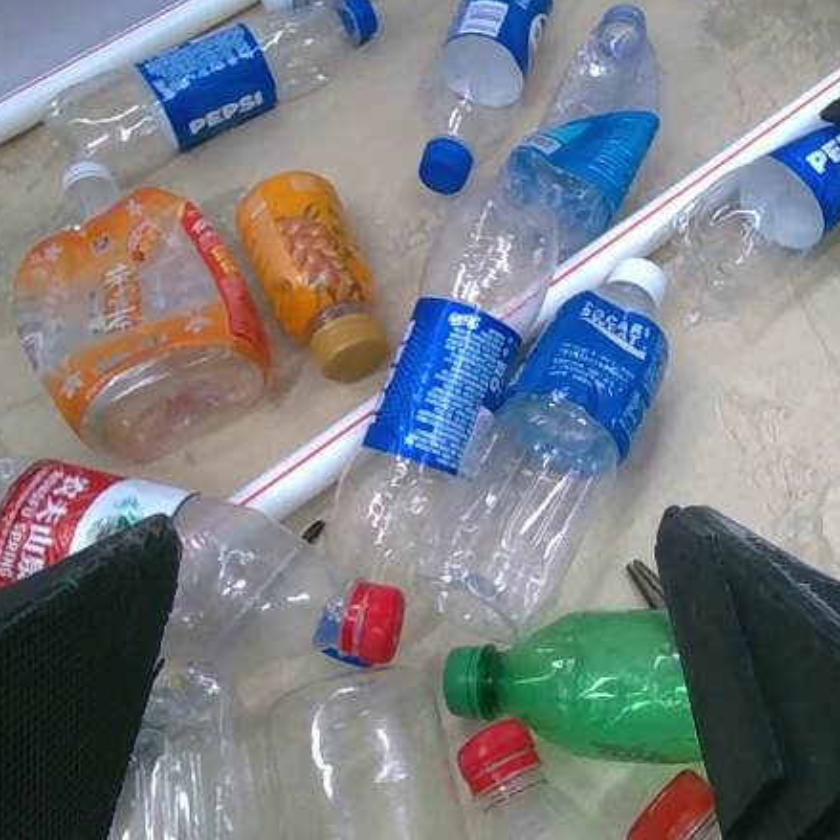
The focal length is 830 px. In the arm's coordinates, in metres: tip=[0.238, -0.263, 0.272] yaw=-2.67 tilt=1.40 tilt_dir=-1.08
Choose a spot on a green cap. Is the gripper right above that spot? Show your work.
Green cap: at (465, 682)
Where the gripper would land: (516, 731)
Gap right in the image ≈ -0.022 m
Gap up in the image ≈ 0.023 m
Image right, in the arm's axes = (cos(yaw), sin(yaw)) = (cos(-2.67), sin(-2.67)) = (-0.891, -0.454)
Image up, in the arm's axes = (-sin(yaw), cos(yaw)) = (0.454, -0.891)
Move = gap right × image right + gap up × image up = -0.022 × (-0.891, -0.454) + 0.023 × (0.454, -0.891) = (0.030, -0.011) m
Goal = tip + move = (0.238, -0.263) + (0.030, -0.011) = (0.268, -0.274) m
Length of the move = √(0.030² + (-0.011)²) = 0.032 m
Lined up (within 0.02 m)? 0.032 ≥ 0.02, so no
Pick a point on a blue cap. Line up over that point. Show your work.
Blue cap: at (448, 159)
Where the gripper would land: (516, 731)
Gap right in the image ≈ -0.031 m
Gap up in the image ≈ 0.316 m
Image right, in the arm's axes = (cos(yaw), sin(yaw)) = (cos(-2.67), sin(-2.67)) = (-0.891, -0.454)
Image up, in the arm's axes = (-sin(yaw), cos(yaw)) = (0.454, -0.891)
Move = gap right × image right + gap up × image up = -0.031 × (-0.891, -0.454) + 0.316 × (0.454, -0.891) = (0.171, -0.267) m
Goal = tip + move = (0.238, -0.263) + (0.171, -0.267) = (0.409, -0.530) m
Length of the move = √(0.171² + (-0.267)²) = 0.317 m
Lined up before the move (within 0.02 m)? 0.317 ≥ 0.02, so no
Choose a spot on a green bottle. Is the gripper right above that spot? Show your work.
Green bottle: at (590, 678)
Where the gripper would land: (516, 731)
Gap right in the image ≈ 0.031 m
Gap up in the image ≈ 0.018 m
Image right, in the arm's axes = (cos(yaw), sin(yaw)) = (cos(-2.67), sin(-2.67)) = (-0.891, -0.454)
Image up, in the arm's axes = (-sin(yaw), cos(yaw)) = (0.454, -0.891)
Move = gap right × image right + gap up × image up = 0.031 × (-0.891, -0.454) + 0.018 × (0.454, -0.891) = (-0.019, -0.030) m
Goal = tip + move = (0.238, -0.263) + (-0.019, -0.030) = (0.219, -0.293) m
Length of the move = √((-0.019)² + (-0.030)²) = 0.036 m
Lined up (within 0.02 m)? 0.036 ≥ 0.02, so no
